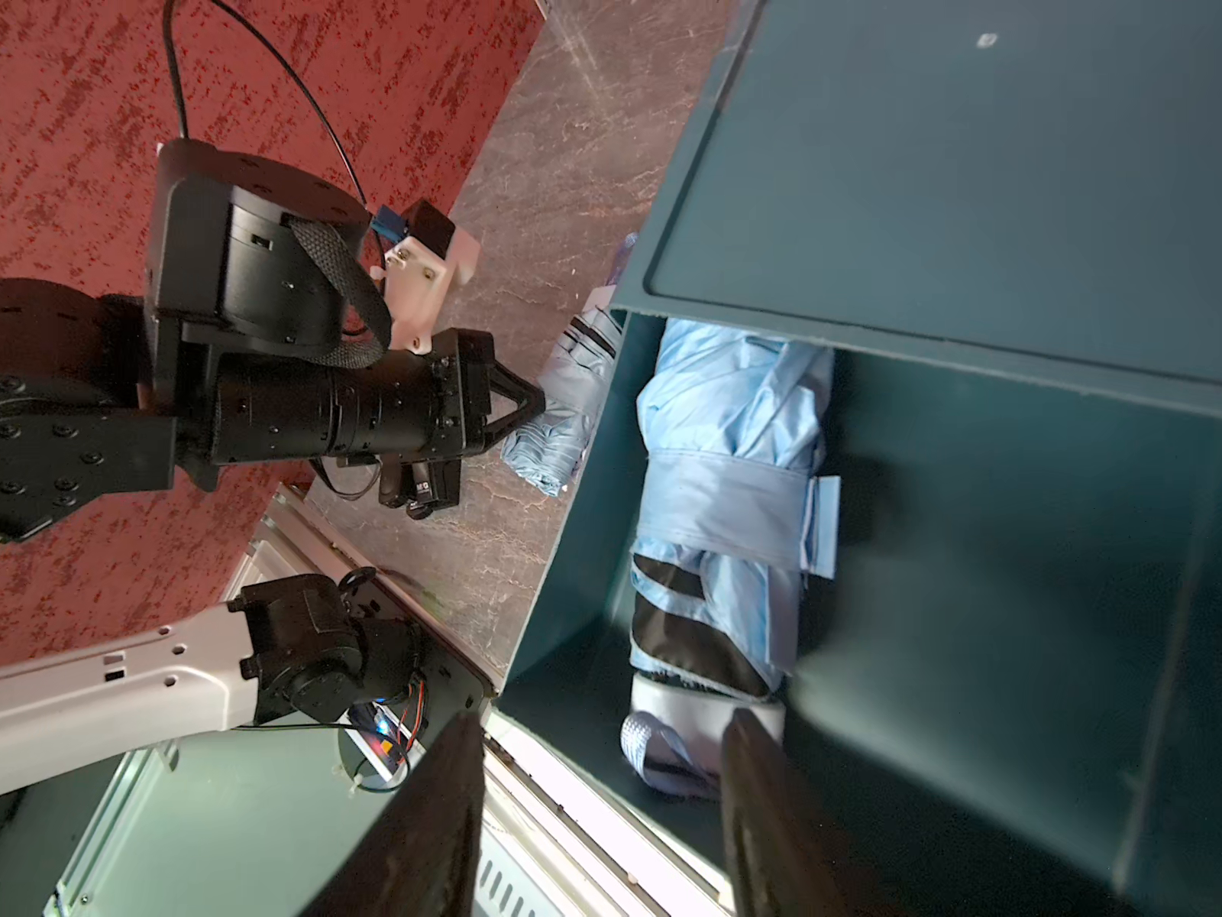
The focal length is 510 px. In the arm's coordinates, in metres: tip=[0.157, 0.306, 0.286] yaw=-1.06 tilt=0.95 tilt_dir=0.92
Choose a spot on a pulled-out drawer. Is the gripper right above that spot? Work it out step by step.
Pulled-out drawer: at (1059, 634)
Where the gripper would land: (694, 721)
Error right in the picture ~ 0.097 m
Error up in the picture ~ 0.024 m
Picture right, in the arm's axes = (cos(yaw), sin(yaw)) = (cos(-1.06), sin(-1.06)) = (0.489, -0.872)
Picture up, in the arm's axes = (-sin(yaw), cos(yaw)) = (0.872, 0.489)
Move = error right * picture right + error up * picture up = 0.097 * (0.489, -0.872) + 0.024 * (0.872, 0.489) = (0.068, -0.073) m
Target = tip + move = (0.157, 0.306) + (0.068, -0.073) = (0.225, 0.233) m
Length of the move = sqrt(0.068**2 + (-0.073)**2) = 0.100 m
Lined up (within 0.02 m)? 0.100 >= 0.02, so no
